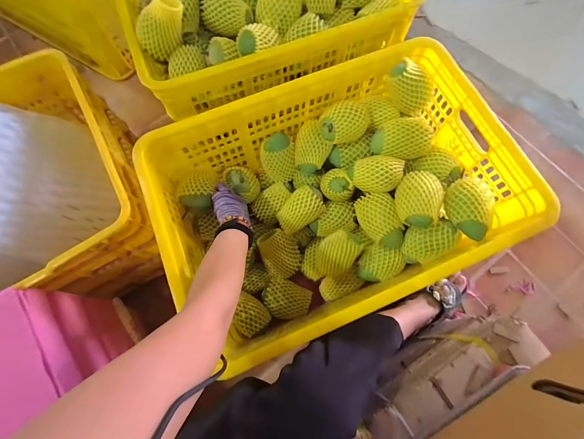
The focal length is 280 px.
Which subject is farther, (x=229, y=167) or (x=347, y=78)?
(x=229, y=167)

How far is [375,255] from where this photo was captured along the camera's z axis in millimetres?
579

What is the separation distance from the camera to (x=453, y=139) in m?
0.571

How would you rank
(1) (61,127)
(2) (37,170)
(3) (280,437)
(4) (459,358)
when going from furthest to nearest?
(1) (61,127), (2) (37,170), (4) (459,358), (3) (280,437)

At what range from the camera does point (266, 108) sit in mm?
530

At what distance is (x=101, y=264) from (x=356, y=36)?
67.1cm

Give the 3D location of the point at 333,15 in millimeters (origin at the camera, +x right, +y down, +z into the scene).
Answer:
(90, -437, 597)

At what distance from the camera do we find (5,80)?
0.525 meters

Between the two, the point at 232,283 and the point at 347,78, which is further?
the point at 347,78

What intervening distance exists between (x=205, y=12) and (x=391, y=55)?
1.257 ft

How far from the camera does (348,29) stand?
22.41 inches

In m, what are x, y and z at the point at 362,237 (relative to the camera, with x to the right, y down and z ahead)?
(0.164, 0.041, 0.646)

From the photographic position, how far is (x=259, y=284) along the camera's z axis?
0.642 meters

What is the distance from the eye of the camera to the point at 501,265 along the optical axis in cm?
70.4

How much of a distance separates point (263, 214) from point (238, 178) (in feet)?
0.324

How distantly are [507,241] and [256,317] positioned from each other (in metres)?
0.461

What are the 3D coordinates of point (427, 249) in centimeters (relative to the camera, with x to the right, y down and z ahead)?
(25.8, 5.7, 53.0)

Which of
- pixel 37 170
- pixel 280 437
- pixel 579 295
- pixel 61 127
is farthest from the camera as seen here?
pixel 579 295

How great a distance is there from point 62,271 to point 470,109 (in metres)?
0.743

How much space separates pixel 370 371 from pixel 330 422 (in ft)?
0.309

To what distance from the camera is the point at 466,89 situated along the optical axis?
0.499 meters

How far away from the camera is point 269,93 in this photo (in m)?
0.504

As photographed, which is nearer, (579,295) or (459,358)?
(459,358)
